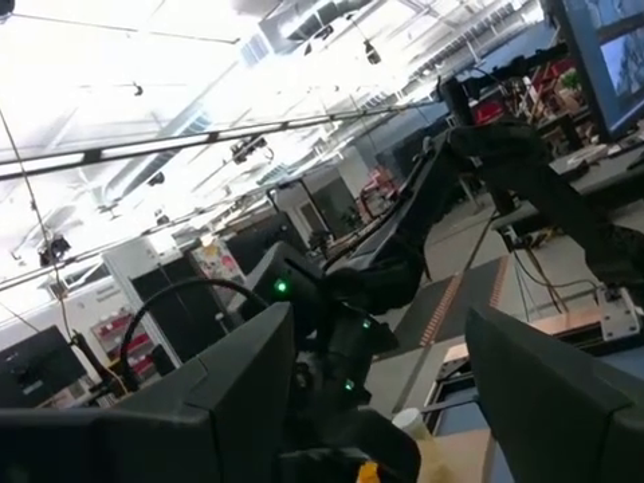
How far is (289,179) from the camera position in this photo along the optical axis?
4.91 metres

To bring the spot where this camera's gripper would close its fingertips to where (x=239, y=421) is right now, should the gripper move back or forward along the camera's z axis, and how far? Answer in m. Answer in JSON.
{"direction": "back", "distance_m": 0.041}

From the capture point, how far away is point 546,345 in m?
0.08

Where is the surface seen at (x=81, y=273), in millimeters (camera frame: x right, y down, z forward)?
(-2410, 317, 4440)

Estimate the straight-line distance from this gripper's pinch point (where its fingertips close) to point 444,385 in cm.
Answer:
74.3

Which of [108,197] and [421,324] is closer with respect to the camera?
[421,324]

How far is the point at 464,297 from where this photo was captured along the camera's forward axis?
11.239ft

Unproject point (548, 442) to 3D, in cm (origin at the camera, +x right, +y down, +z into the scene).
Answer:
(3.8, 3.4, 7.0)

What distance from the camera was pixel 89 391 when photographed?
2958 mm

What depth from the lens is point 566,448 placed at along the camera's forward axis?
65mm

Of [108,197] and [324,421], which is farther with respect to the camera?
[108,197]

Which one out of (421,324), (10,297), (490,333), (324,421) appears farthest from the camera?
(10,297)

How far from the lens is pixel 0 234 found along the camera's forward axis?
13.717 ft

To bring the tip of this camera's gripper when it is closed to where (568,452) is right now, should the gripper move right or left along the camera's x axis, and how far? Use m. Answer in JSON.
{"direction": "right", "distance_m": 0.023}

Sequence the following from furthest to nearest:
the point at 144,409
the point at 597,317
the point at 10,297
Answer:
the point at 10,297 > the point at 597,317 > the point at 144,409

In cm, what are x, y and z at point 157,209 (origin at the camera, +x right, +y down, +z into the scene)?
(-182.8, -35.1, 492.8)

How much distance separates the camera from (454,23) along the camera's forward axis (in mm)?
4591

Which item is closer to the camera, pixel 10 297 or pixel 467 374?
pixel 467 374

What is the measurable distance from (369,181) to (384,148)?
405 mm

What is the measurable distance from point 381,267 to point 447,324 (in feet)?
9.69

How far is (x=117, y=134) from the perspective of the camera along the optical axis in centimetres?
410.8

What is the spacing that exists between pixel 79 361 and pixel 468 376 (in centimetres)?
299.5

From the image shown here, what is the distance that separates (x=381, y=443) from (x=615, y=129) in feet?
2.92

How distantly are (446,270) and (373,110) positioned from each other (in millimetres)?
1947

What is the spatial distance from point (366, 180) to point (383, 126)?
61.8 centimetres

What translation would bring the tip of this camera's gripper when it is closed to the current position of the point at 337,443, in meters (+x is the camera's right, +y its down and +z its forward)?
(-0.006, 0.104, 0.157)

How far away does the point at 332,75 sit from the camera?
4.82 m
